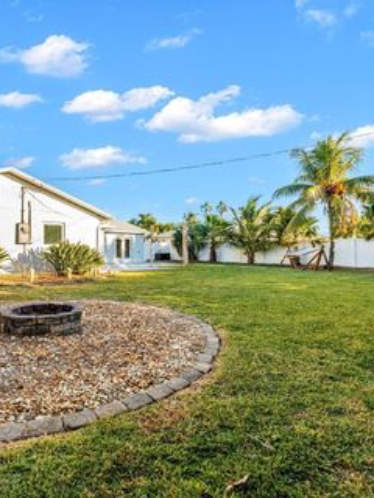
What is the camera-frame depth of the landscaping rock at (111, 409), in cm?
268.4
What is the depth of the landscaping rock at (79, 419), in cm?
254.7
